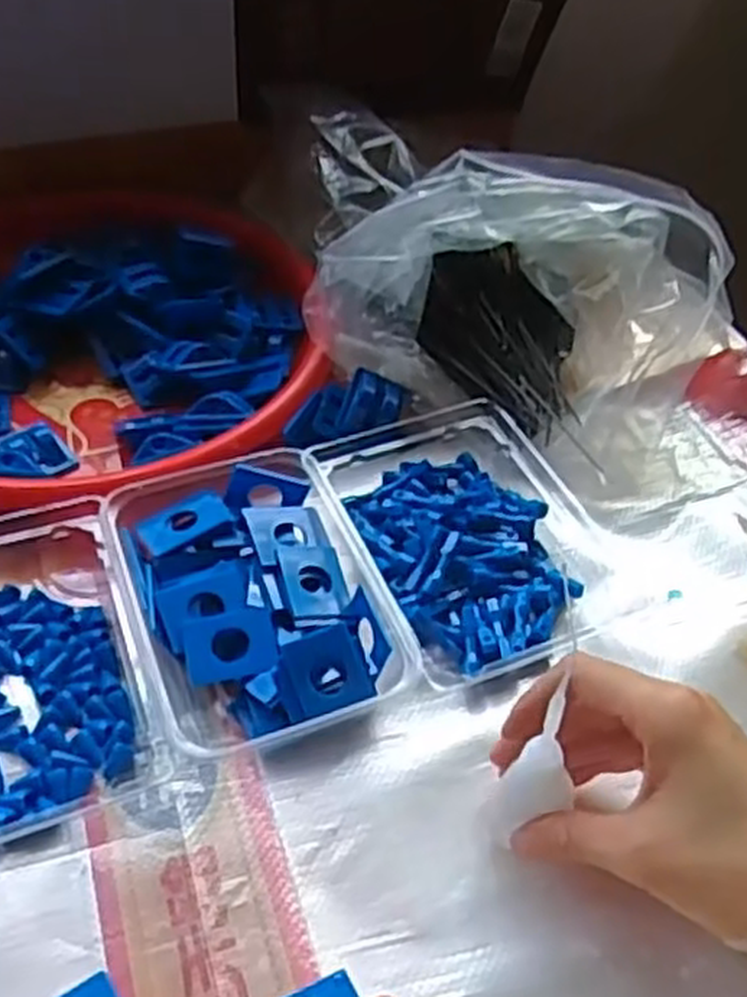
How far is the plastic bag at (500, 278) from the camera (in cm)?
59.8
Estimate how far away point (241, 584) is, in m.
0.453
